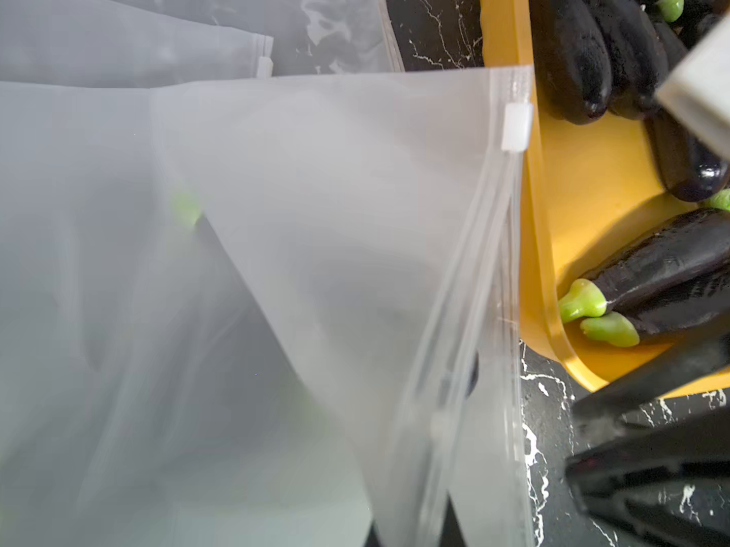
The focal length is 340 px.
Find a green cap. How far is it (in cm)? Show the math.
Position in the image: (610, 328)
Opposite edges: (583, 320), (638, 335)
Apparent size = √((638 − 583)² + (335 − 320)²) = 57 px
Physical size ≈ 3.6 cm
Distance from the camera = focal length × physical size / apparent size = 340 × 3.6 / 57 = 21.5 cm
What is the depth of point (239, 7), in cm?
19.8
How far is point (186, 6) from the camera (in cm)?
19.0
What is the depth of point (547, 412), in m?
0.24
